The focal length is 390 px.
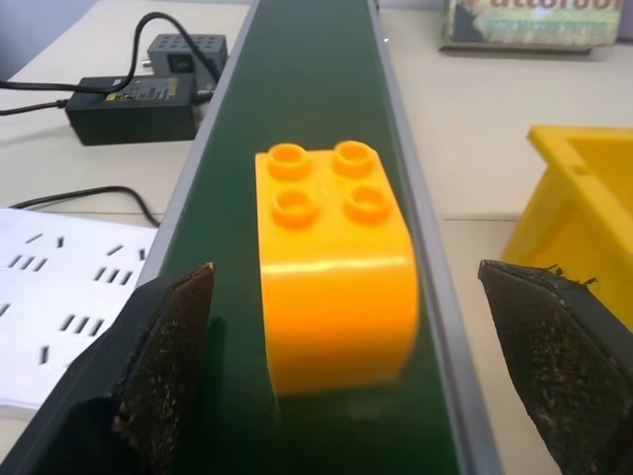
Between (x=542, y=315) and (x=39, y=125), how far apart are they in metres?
0.380

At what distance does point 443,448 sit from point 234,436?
47mm

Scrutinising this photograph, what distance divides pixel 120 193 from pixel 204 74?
0.144m

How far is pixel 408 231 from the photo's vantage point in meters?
0.137

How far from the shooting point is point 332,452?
0.086 meters

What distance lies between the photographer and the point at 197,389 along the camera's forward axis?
9.5 centimetres

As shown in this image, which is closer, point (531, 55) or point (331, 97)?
point (331, 97)

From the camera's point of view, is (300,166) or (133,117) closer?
(300,166)

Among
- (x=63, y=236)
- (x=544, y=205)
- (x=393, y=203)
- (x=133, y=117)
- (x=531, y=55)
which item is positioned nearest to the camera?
(x=393, y=203)

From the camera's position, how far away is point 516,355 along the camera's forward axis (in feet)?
0.275

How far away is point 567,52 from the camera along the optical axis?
424 millimetres

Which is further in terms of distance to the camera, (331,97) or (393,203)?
(331,97)

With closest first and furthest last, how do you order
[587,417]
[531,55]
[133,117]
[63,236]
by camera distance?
[587,417], [63,236], [133,117], [531,55]

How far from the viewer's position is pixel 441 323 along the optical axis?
11.1cm

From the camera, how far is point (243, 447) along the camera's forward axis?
3.40 inches

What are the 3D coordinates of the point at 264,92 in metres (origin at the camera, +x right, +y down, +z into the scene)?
(-0.028, -0.078, 0.208)

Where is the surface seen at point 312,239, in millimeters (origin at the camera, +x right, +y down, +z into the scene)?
(-1, 0, 84)

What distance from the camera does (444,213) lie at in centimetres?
24.3

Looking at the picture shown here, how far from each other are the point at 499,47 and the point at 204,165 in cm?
39.5

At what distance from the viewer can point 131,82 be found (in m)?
0.302

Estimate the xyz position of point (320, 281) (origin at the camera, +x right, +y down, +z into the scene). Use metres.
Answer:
(0.001, 0.009, 0.080)
